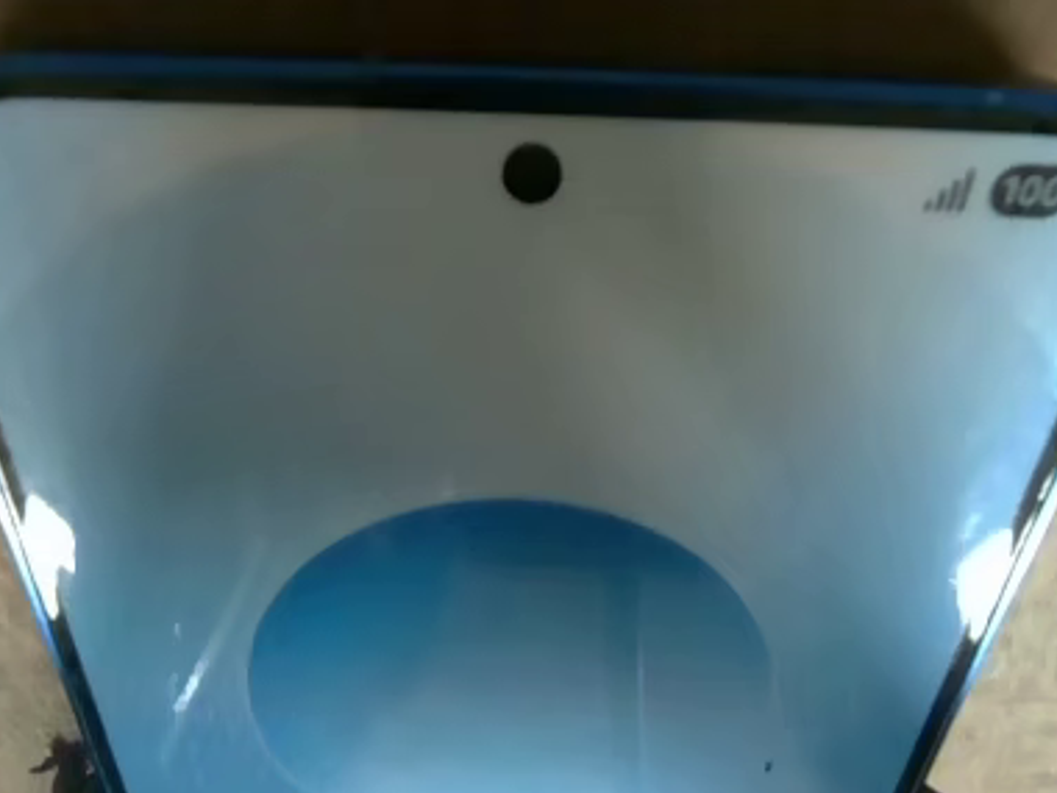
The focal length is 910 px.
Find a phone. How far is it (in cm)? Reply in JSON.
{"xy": [529, 393], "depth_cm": 6.1}
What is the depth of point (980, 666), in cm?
9.1
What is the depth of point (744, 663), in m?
0.075
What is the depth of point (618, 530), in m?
0.068
